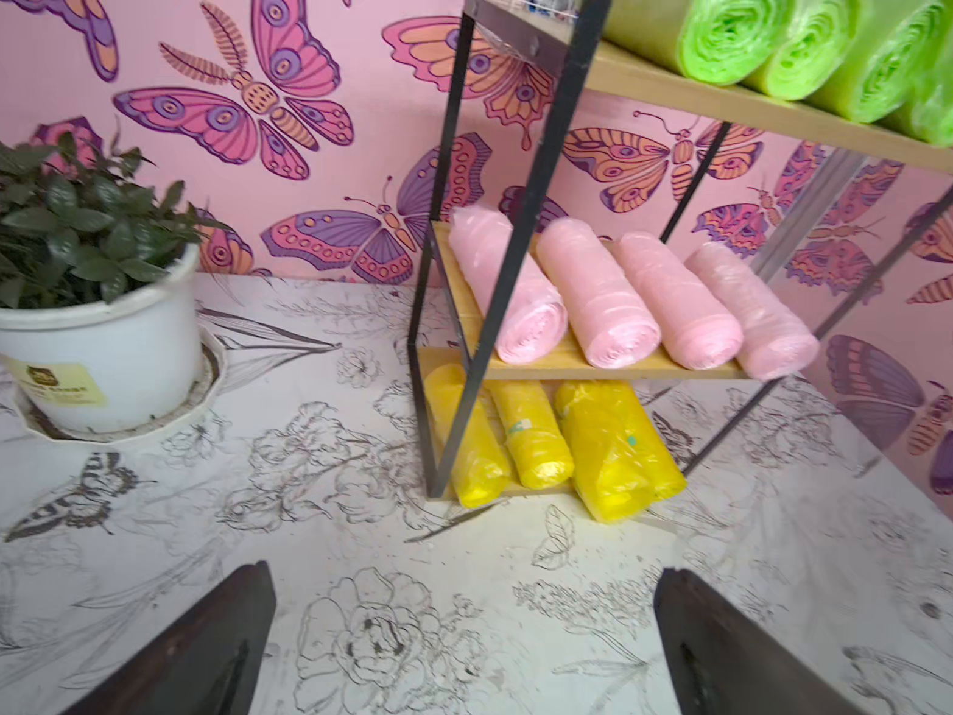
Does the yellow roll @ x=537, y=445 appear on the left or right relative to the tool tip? I'd say right.
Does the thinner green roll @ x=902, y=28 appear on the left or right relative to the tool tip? I'd say right.
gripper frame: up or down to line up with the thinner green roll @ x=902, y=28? Move up.
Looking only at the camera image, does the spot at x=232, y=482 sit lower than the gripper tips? No.
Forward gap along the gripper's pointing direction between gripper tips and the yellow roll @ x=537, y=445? Still 26.0 centimetres.
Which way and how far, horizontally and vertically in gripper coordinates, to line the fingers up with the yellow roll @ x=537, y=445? Shift 6.8 centimetres to the right and 16.5 centimetres down.
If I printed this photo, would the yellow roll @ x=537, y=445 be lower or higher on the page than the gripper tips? The yellow roll @ x=537, y=445 is higher in the photo.
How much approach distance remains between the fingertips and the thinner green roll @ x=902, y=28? 19.0 centimetres ahead.
